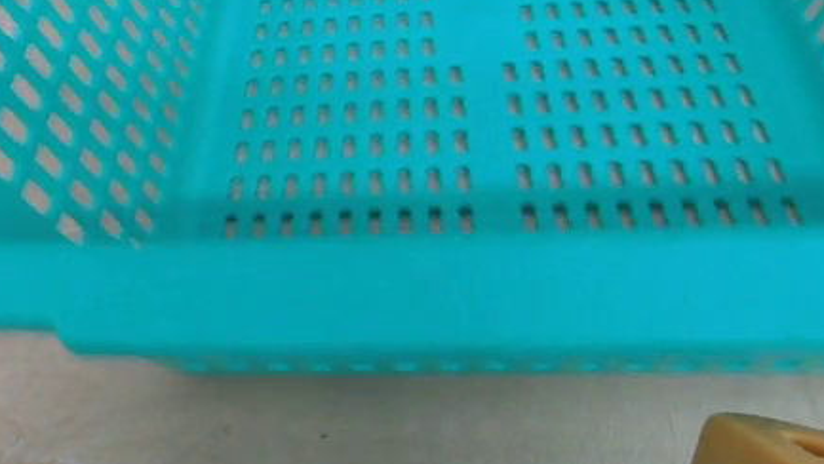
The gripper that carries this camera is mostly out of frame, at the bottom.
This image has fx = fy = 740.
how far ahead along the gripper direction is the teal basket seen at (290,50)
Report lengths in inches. 7.8
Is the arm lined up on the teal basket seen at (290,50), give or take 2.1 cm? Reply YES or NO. YES
